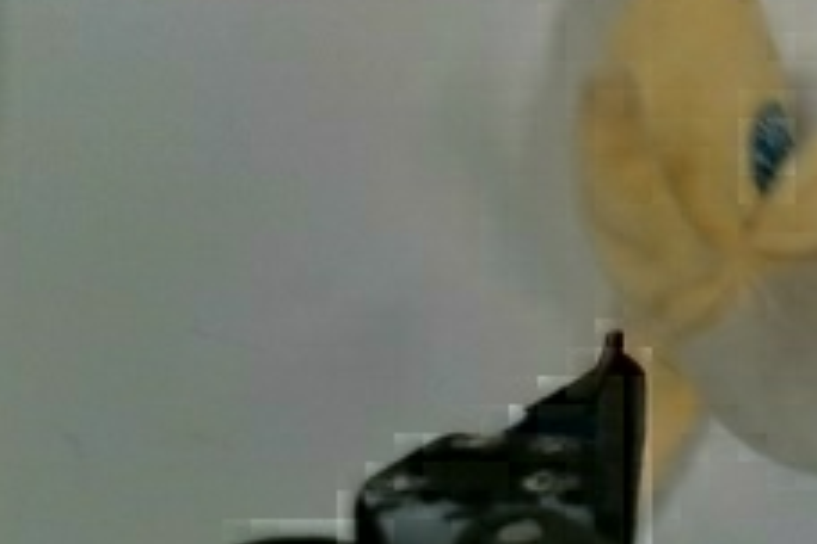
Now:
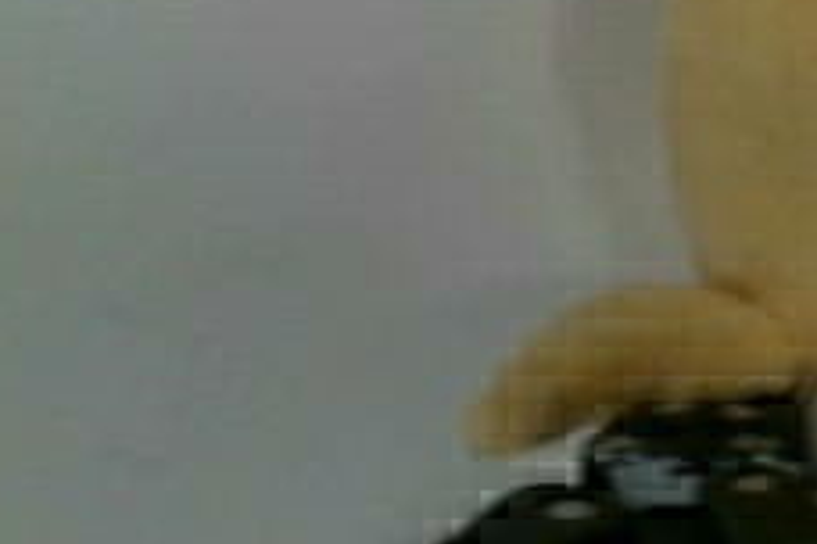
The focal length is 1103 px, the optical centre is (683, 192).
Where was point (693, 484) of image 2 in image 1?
on the gripper
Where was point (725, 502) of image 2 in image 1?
on the gripper
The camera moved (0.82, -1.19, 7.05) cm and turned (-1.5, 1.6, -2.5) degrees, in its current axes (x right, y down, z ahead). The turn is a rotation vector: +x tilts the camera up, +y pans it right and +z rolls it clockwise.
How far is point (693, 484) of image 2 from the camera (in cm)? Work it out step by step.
Match in image 1: it moves with the camera, so can't triangulate
Depth ≈ 11.7 cm
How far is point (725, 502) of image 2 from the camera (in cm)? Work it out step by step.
Match in image 1: it moves with the camera, so can't triangulate
Depth ≈ 10.9 cm
